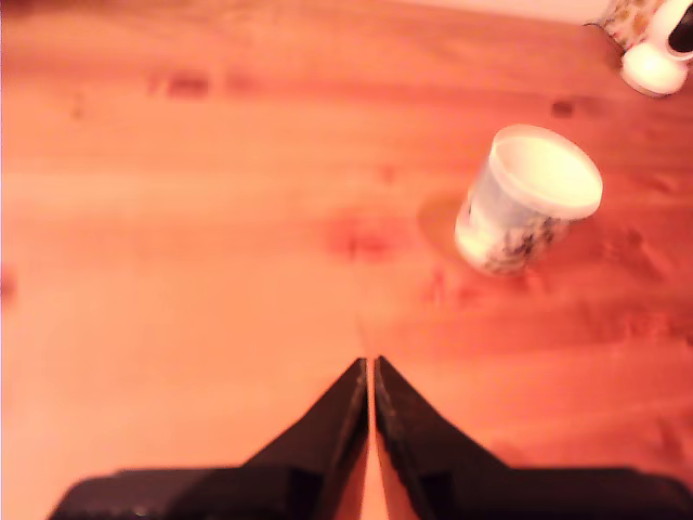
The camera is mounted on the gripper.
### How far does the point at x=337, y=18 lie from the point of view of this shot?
about 572mm

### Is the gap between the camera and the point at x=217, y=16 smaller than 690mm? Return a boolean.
true

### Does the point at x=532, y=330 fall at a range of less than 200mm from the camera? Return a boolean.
false

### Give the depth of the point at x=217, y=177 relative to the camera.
about 377mm

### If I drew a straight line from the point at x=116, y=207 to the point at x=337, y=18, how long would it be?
about 371mm

